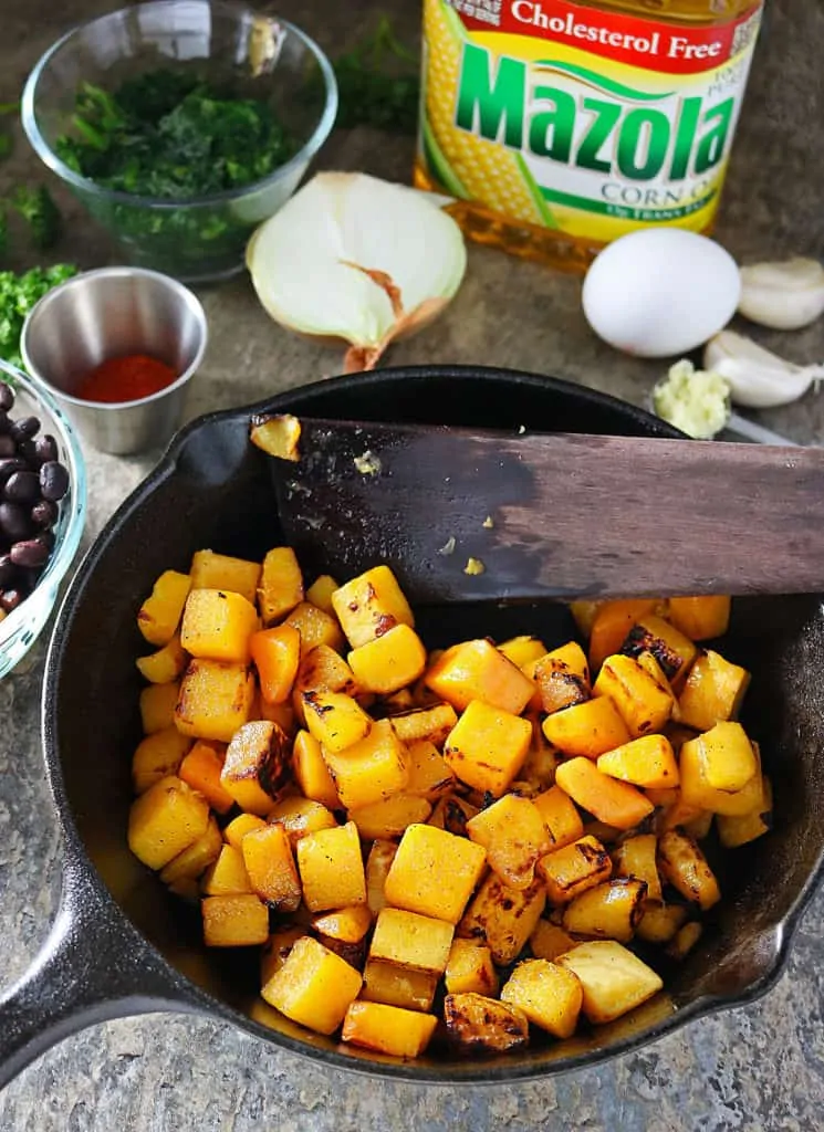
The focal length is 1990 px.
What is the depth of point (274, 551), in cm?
59.9
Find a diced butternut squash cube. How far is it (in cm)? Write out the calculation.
Location: (479, 678)
Opposite edges: (431, 667), (533, 692)
Size in pixels = sqrt((533 - 431)**2 + (692 - 667)**2) = 105 px
True size ~ 3.0 cm
Distance = focal length * true size / size in pixels = 1990 * 3.0 / 105 = 56.9 cm
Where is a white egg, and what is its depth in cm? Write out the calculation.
Location: (661, 292)
Opposite edges: (584, 304), (740, 279)
Size in pixels = sqrt((740 - 584)**2 + (304 - 279)**2) = 158 px
True size ~ 5.3 cm
Distance = focal length * true size / size in pixels = 1990 * 5.3 / 158 = 66.8 cm
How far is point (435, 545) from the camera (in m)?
0.598
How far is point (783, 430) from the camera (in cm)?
68.4
